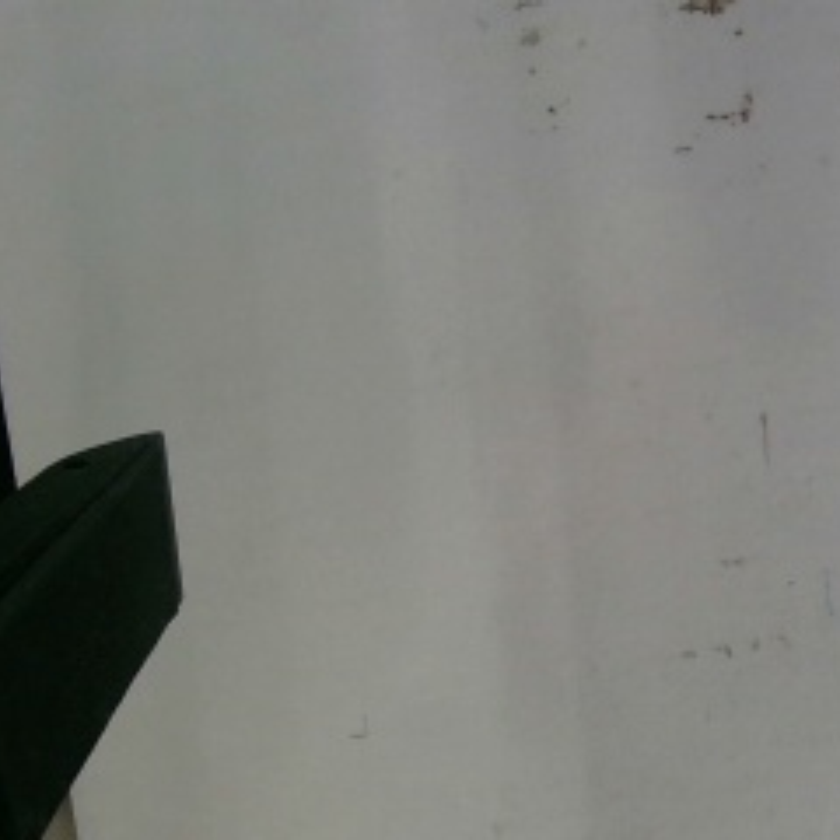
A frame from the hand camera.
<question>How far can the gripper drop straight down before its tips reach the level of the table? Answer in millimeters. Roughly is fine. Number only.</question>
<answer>123</answer>
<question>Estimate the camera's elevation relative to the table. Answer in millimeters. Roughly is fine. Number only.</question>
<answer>236</answer>
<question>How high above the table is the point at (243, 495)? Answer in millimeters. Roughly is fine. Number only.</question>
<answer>0</answer>
